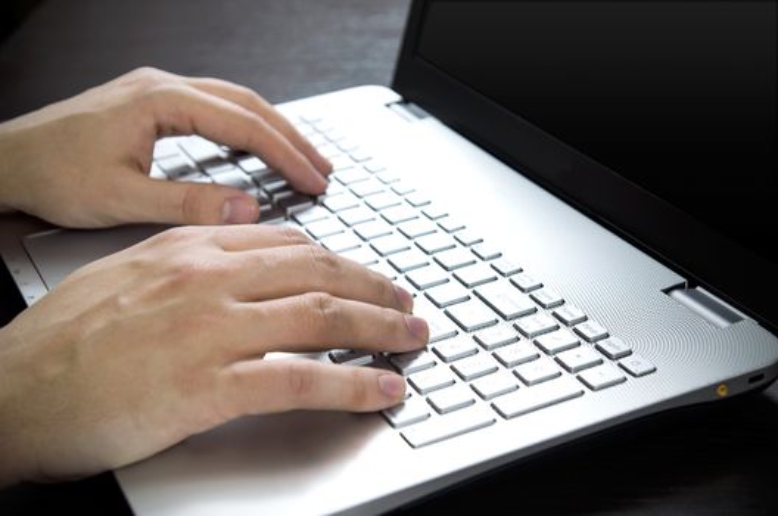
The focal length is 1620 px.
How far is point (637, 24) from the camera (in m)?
0.68
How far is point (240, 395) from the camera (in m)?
0.56
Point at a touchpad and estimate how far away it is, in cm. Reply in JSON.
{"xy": [80, 248], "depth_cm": 71.0}
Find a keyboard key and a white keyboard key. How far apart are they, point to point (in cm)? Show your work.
Keyboard key: at (537, 397), depth: about 58.5 cm
White keyboard key: at (448, 426), depth: about 57.1 cm
Offset across the image: about 3.4 cm
Depth offset = 58.5 - 57.1 = 1.4 cm
Distance = sqrt(offset across the image^2 + depth offset^2) = sqrt(3.4^2 + 1.4^2) = 3.7 cm
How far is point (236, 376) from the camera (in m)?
0.57
